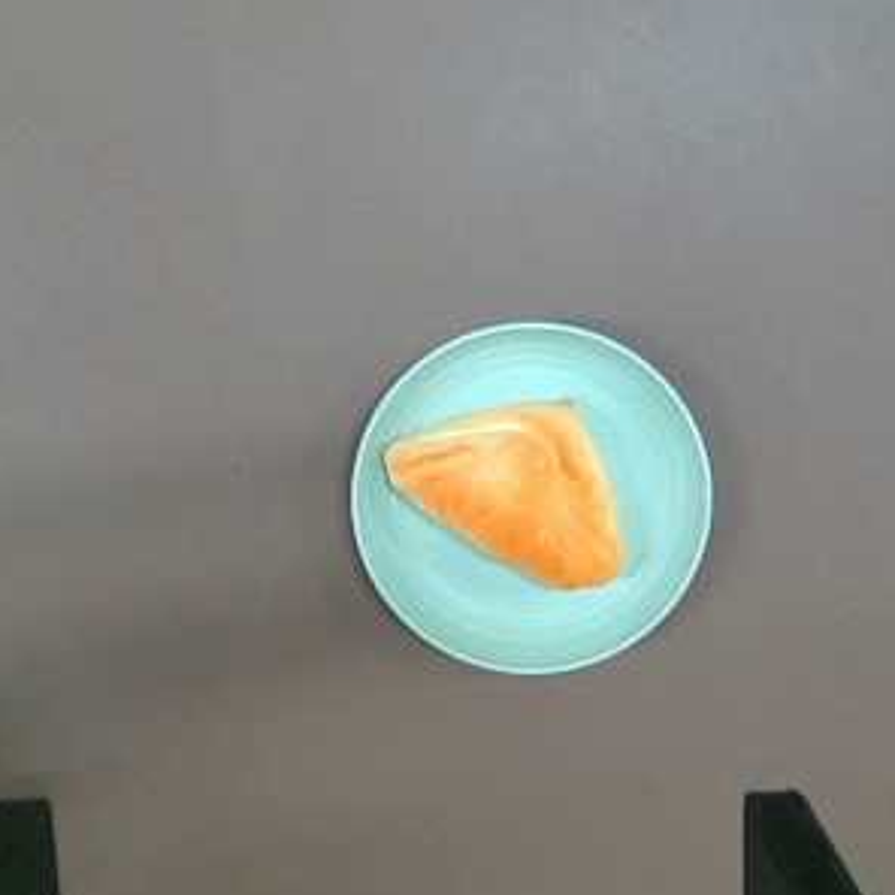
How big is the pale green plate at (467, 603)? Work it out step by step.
Real span ≈ 20.4 cm
Opposite edges: (352, 498), (712, 498)
Span in the image = 712 - 352 = 360 px
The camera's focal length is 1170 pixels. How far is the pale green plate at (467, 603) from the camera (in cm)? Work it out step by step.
Distance = focal length · real span / span in the image = 1170 · 20.4 / 360 = 66.3 cm
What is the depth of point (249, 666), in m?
0.687
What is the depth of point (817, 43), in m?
0.643
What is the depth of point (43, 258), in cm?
65.8
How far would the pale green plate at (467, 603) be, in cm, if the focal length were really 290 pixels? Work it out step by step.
Distance = focal length · real span / span in the image = 290 · 20.4 / 360 = 16.4 cm
